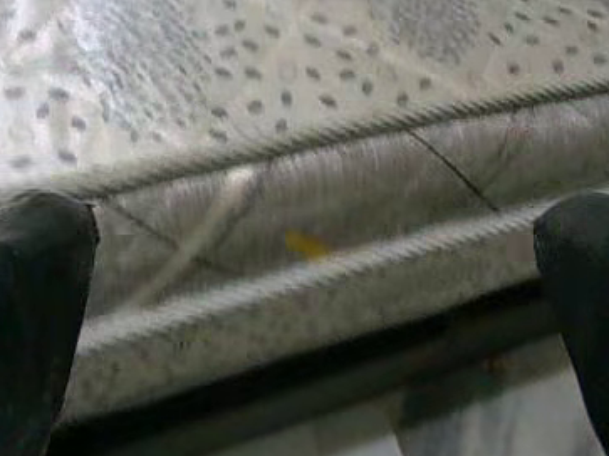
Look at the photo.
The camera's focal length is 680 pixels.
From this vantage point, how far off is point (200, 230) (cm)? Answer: Relative to the camera, point (200, 230) sits at a depth of 29.5 centimeters.
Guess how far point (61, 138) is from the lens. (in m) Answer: From the lens, point (61, 138) is about 0.280 meters away.
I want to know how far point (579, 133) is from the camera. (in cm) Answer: The distance from the camera to point (579, 133) is 36.8 centimeters.
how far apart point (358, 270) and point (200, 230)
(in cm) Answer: The real-world distance between point (358, 270) and point (200, 230) is approximately 9.1 centimeters.
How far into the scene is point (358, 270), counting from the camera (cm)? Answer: Point (358, 270) has a depth from the camera of 34.7 centimeters.
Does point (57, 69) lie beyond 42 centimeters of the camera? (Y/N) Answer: N
